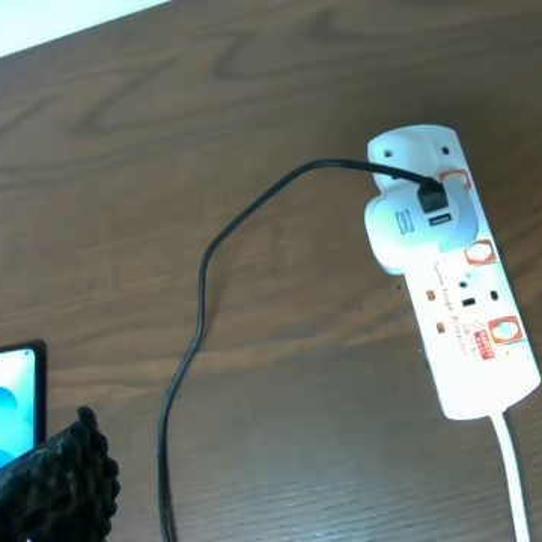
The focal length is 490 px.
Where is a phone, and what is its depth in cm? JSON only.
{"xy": [0, 375], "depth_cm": 38.3}
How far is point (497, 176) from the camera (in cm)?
36.4
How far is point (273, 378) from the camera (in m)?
0.357
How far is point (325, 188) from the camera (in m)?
0.384
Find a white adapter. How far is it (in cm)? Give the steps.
Location: (435, 247)
Edges: (392, 131), (519, 480)
Size in pixels = √((519 - 392)² + (480 - 131)²) = 371 px
True size ≈ 24.9 cm
Depth = focal length × true size / size in pixels = 490 × 24.9 / 371 = 32.9 cm
